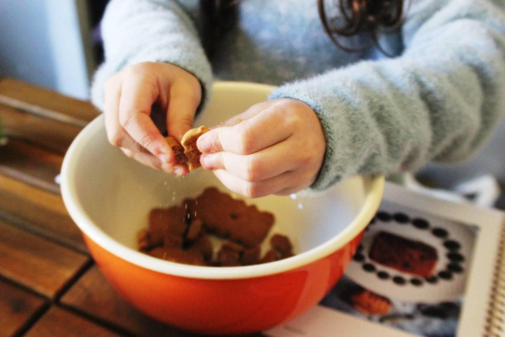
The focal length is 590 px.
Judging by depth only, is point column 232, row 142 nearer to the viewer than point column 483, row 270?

yes

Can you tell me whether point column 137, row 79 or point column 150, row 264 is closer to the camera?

point column 150, row 264

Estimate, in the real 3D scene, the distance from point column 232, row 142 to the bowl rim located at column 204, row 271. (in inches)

roughly 3.6 in

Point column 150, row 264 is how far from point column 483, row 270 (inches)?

roughly 12.4 in

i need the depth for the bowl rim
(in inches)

roughly 16.1 in

